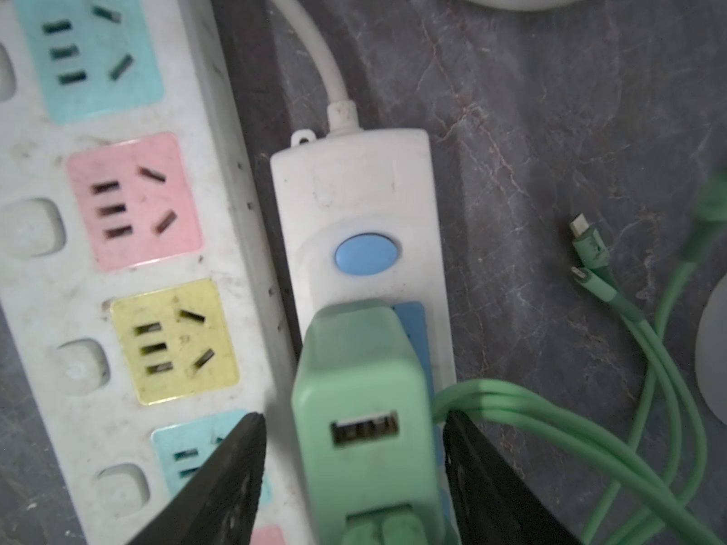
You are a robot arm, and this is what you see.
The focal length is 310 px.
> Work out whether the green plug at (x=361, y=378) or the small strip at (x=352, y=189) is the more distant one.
The small strip is more distant.
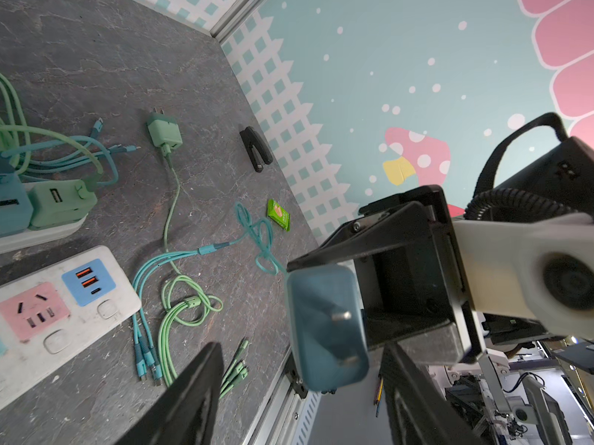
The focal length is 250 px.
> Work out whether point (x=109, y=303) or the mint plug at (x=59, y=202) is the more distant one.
Point (x=109, y=303) is more distant.
